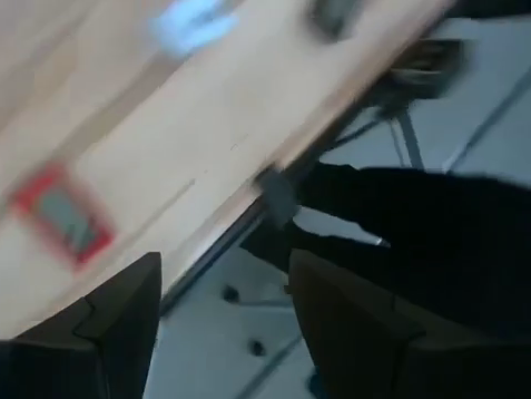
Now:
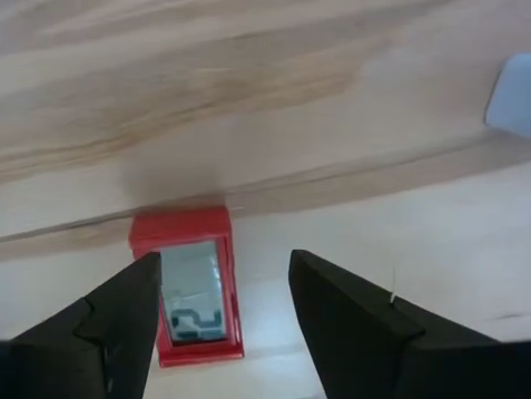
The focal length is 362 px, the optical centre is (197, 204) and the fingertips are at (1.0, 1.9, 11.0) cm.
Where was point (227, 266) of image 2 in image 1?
[77, 198]
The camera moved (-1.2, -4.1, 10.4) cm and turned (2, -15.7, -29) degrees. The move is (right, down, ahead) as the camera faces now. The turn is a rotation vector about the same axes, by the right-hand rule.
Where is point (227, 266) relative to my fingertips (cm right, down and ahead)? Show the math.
Same point in image 1: (77, 198)
Lens distortion: small
Corrected for the turn = (77, 198) rotated by (-2, 15.7, 29) degrees = (190, 179)
Parallax in y = 179 - 266 = -87 px
Pixels from centre = 179 - 204 = -25 px
Depth = (focal length · move down - pixels from centre · move ahead) / parallax = (362 · (-4.1) - (-25) · 10.4) / (-87) = (-1484.2 - (-260)) / (-87) = -1224.2 / (-87) = 14.1 cm
Right of the camera = (x - centre x) · depth / focal length = (227 - 197) · 14.1 / 362 = 1.2 cm
Down from the camera = (y - centre y) · depth / focal length = (266 - 204) · 14.1 / 362 = 2.4 cm
From the fingertips = (right, down, depth) - fingertips = (1.2, 2.4, 14.1) - (1.0, 1.9, 11.0) = (0.2, 0.5, 3.1) cm
Between the fingers? no
